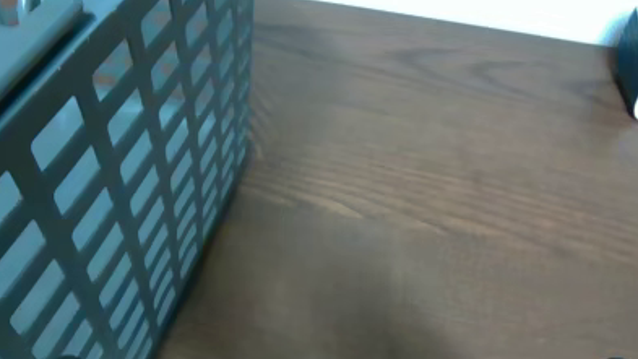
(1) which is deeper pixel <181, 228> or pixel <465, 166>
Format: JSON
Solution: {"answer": "pixel <465, 166>"}
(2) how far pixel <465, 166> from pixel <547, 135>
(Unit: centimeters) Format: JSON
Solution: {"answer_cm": 10}
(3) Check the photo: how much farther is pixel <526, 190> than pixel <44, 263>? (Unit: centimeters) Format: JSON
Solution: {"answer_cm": 30}
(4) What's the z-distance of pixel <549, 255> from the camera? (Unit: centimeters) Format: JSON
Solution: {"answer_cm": 43}
